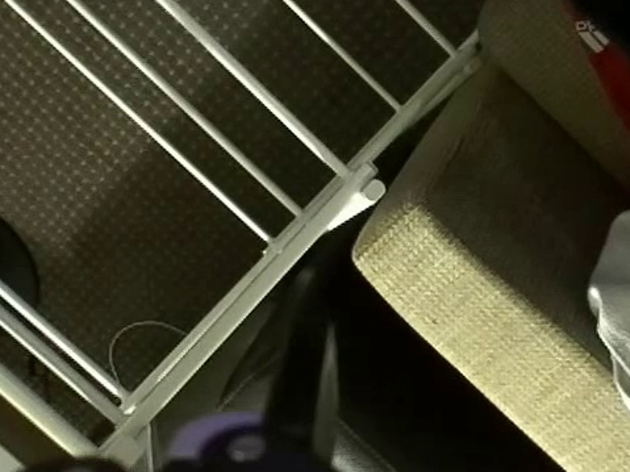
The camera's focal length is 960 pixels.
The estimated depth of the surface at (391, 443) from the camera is 88 centimetres.
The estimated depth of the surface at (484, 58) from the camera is 93 centimetres.
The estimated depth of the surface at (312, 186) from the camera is 152 centimetres.
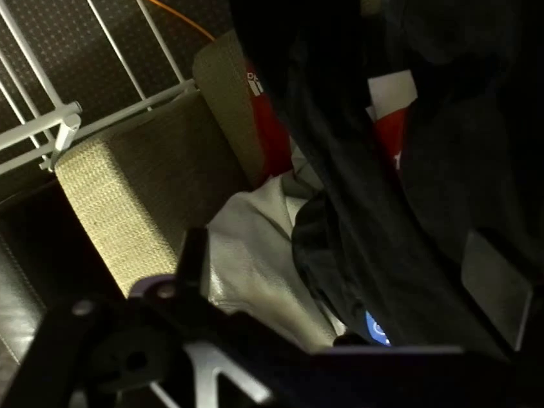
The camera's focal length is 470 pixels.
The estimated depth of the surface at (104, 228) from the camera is 56 centimetres.
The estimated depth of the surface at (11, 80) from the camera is 125 centimetres.
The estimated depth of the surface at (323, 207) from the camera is 48 centimetres.
